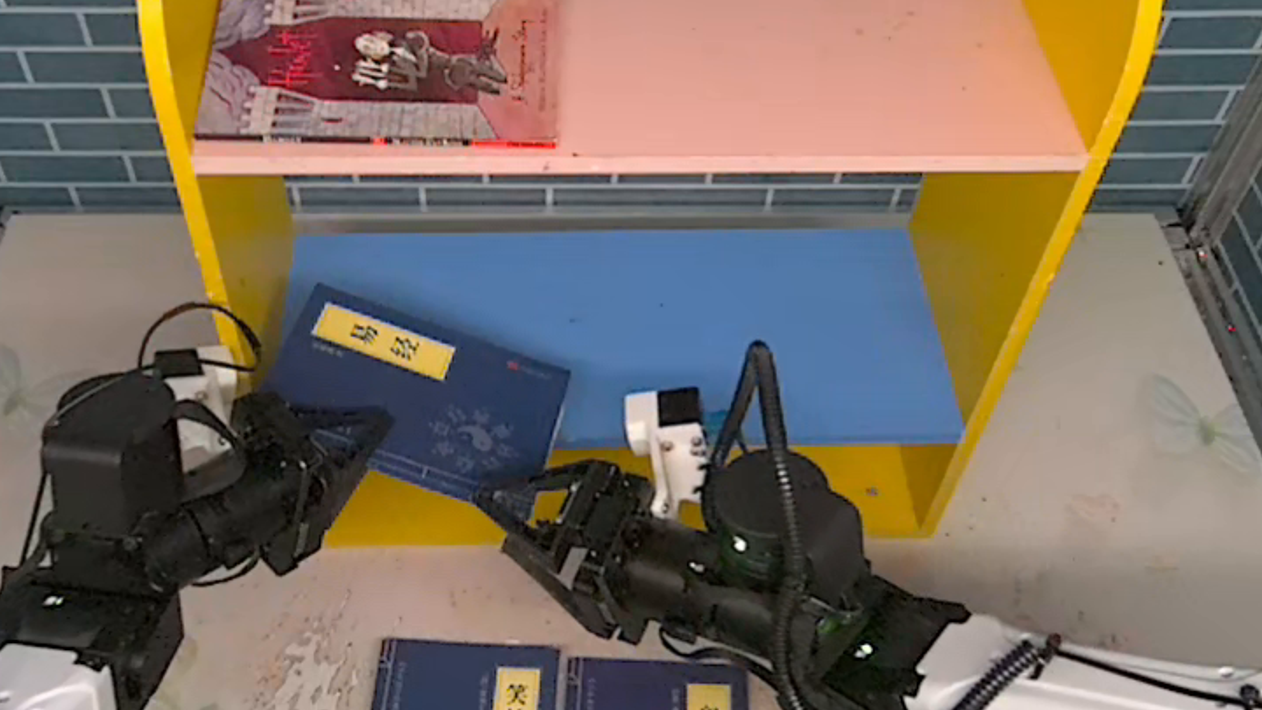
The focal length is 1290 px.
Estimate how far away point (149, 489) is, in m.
0.65
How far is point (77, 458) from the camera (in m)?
0.62
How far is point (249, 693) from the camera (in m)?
0.94
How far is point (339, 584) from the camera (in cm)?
99.5
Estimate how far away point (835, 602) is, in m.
0.65
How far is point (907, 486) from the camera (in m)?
1.04
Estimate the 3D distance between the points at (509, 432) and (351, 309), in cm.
13.9
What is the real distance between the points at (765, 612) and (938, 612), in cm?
8.8
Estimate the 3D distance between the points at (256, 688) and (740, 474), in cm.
46.2
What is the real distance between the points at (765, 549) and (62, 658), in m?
0.33
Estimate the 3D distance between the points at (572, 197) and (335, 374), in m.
0.44
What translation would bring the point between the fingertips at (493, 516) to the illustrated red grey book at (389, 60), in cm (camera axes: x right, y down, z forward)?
-5.8, -26.8, -4.5
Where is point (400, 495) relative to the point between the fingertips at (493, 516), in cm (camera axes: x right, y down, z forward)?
-5.8, -1.2, 0.9
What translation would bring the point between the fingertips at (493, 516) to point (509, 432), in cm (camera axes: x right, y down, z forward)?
0.8, -4.7, 5.5
